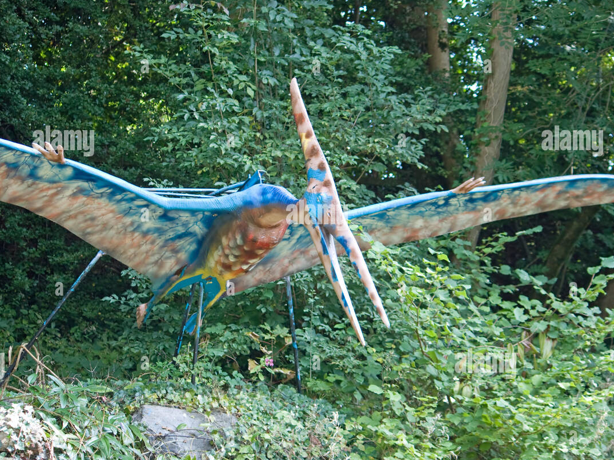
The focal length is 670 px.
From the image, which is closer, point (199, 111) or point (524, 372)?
point (524, 372)

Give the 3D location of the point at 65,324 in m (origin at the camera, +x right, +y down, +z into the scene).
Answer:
(-2.63, 1.03, 7.31)

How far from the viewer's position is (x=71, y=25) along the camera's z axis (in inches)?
296

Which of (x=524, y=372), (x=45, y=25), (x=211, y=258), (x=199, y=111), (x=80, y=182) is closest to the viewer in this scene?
(x=80, y=182)

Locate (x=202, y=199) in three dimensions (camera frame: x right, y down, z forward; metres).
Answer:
(-0.58, -0.17, 3.70)

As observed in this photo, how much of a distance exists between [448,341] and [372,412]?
0.76 m

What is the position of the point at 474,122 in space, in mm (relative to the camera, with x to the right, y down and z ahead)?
(1881, -1209, 7503)

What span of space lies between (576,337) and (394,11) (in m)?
5.01

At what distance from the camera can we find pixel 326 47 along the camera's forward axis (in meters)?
6.61

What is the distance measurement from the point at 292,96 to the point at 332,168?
118 inches

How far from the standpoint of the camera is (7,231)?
7171mm

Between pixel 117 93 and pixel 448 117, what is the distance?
151 inches

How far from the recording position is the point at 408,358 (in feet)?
15.2

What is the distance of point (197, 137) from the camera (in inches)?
233

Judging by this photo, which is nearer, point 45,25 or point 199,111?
point 199,111

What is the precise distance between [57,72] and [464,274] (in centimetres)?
488

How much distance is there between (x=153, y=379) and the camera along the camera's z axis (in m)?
4.49

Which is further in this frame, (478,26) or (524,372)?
(478,26)

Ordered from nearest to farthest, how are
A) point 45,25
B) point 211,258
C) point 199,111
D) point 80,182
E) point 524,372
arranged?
point 80,182, point 211,258, point 524,372, point 199,111, point 45,25

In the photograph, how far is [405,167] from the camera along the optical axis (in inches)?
331

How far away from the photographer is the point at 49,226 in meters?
7.52

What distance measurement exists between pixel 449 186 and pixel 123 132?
3.89m

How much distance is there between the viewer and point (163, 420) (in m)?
3.87
